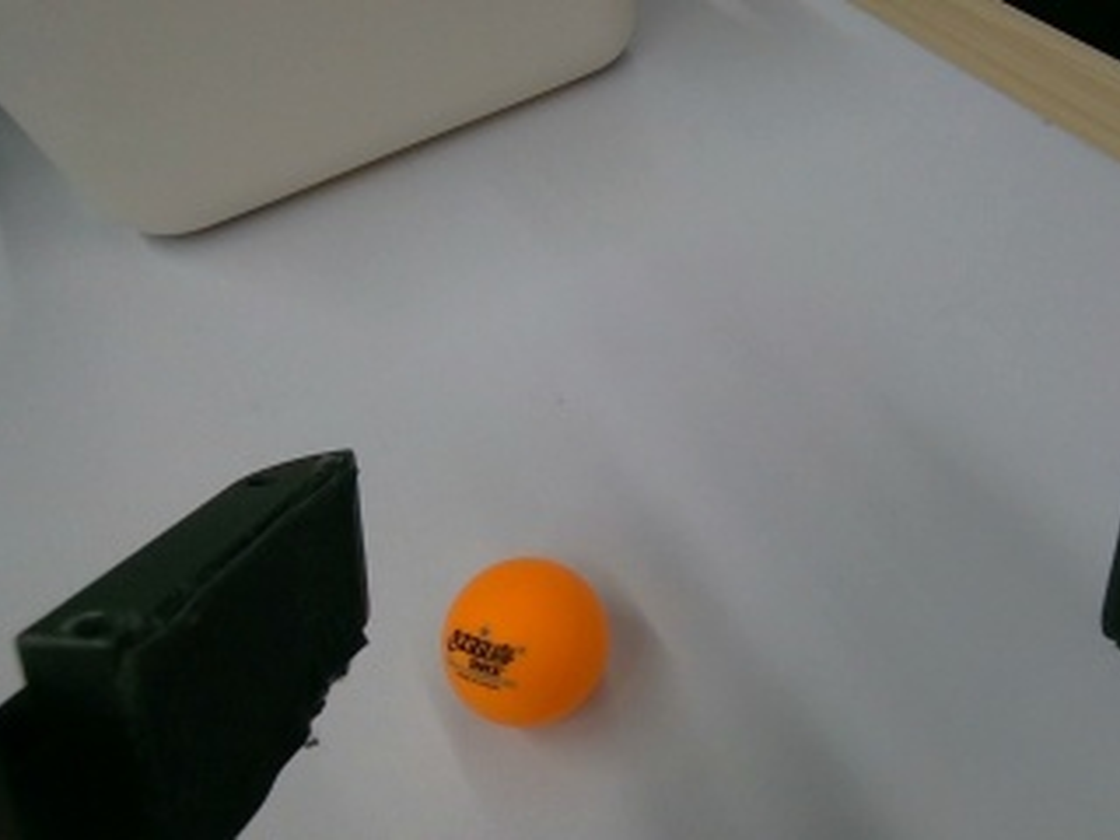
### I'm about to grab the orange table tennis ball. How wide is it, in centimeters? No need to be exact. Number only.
4

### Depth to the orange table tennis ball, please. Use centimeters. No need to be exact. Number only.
17

